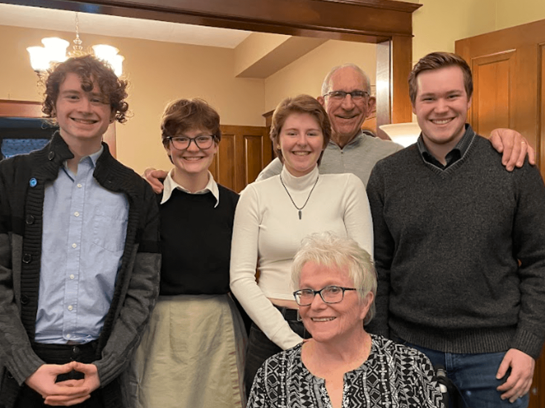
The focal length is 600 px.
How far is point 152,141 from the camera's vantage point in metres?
6.25

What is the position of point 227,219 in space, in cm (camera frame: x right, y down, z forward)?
(-14, 5, 190)

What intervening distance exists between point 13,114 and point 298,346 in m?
5.07

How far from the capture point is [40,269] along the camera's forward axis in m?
1.58

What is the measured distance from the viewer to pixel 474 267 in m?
1.60

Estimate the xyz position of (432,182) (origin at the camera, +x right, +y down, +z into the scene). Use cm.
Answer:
(45, -6, 168)

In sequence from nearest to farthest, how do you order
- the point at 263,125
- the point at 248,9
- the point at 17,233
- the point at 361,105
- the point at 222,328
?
the point at 17,233
the point at 222,328
the point at 361,105
the point at 248,9
the point at 263,125

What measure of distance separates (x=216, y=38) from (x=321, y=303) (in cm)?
523

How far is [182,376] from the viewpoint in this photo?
5.93ft

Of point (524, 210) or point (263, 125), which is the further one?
point (263, 125)

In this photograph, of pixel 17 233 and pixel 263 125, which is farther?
pixel 263 125

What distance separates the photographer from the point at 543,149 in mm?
2790

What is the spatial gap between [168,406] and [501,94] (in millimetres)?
2220

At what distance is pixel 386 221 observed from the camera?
1763mm

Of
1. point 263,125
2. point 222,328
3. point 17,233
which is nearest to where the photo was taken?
point 17,233

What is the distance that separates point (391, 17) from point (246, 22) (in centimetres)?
81

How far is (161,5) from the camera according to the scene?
2.66 m

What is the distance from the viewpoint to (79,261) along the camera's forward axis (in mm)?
1605

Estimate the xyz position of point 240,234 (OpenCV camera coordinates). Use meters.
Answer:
(-0.10, 0.09, 1.81)

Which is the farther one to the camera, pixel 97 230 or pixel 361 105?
pixel 361 105

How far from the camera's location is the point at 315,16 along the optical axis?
2.95 m

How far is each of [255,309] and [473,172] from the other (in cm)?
73

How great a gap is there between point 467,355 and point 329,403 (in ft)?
1.54
